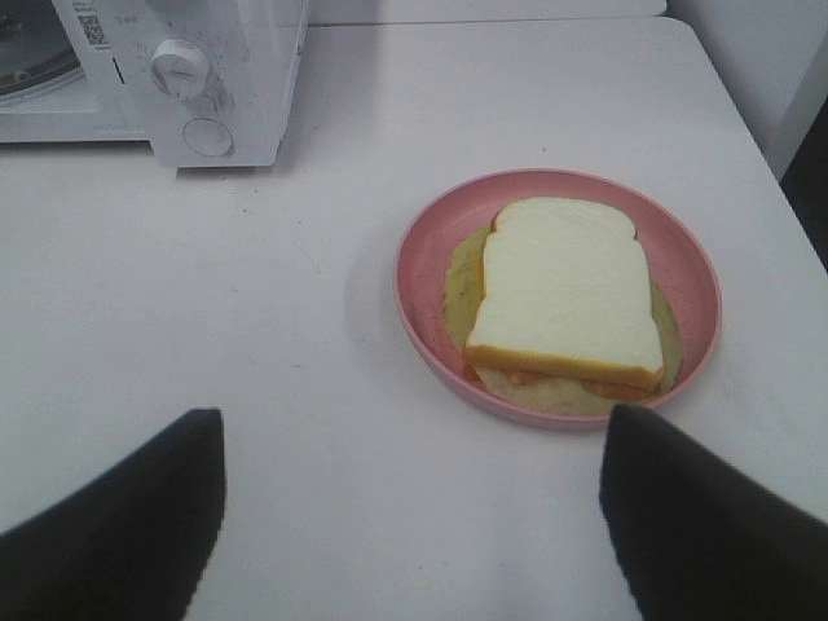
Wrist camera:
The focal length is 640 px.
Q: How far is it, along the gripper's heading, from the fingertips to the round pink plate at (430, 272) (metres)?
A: Around 0.32 metres
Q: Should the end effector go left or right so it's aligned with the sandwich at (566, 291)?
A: Right
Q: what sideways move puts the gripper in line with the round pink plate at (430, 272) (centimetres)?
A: Right: 2 centimetres
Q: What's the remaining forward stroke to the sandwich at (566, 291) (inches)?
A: Around 10 inches
